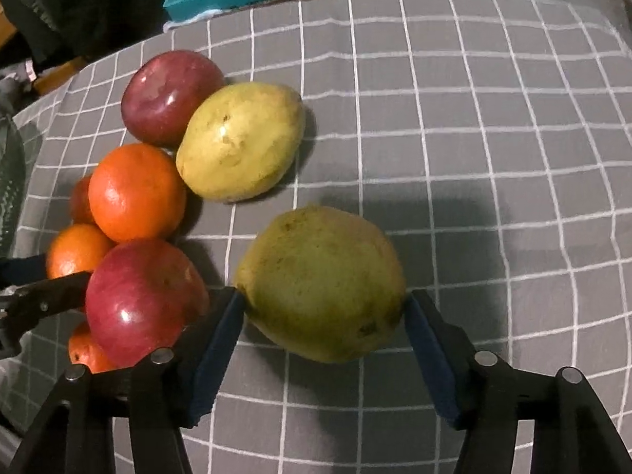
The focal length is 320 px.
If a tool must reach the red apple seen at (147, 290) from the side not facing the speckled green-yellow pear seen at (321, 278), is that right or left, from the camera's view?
left
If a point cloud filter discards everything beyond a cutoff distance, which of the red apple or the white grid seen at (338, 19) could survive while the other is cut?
the red apple
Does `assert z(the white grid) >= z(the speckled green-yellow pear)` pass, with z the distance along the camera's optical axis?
yes
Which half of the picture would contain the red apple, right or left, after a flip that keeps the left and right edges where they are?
left
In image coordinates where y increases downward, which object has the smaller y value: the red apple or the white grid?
the white grid
